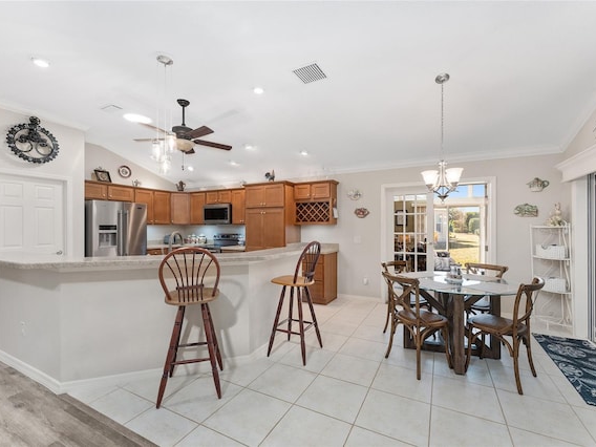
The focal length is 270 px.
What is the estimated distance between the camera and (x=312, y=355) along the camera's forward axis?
109 inches

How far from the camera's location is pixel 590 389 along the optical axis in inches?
82.4

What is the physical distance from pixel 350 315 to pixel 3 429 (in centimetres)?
352

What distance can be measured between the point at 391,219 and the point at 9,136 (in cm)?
575

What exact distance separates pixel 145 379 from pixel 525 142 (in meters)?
5.24

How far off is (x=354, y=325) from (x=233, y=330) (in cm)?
175

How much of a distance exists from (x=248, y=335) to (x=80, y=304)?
140 centimetres

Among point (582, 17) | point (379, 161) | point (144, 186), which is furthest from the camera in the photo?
point (144, 186)

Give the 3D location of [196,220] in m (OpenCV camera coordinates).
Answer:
(-2.39, -0.06, 6.46)

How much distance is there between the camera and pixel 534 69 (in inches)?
96.4

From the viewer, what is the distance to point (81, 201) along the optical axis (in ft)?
14.7

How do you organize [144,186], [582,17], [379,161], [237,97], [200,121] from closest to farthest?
1. [582,17]
2. [237,97]
3. [200,121]
4. [379,161]
5. [144,186]

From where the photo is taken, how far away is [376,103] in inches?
126

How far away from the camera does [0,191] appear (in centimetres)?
371

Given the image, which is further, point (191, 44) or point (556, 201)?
point (556, 201)

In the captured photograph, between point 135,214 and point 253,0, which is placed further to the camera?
point 135,214

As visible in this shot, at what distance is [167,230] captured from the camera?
6.68 meters

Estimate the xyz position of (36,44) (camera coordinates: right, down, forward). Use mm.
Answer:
(-2511, -1722, 2674)

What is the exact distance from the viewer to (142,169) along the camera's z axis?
604 centimetres

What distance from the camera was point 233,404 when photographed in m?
2.02

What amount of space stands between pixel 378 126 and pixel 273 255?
7.74 ft

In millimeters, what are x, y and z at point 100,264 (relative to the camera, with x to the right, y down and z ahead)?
(-1505, 316, 2105)

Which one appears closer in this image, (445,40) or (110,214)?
(445,40)
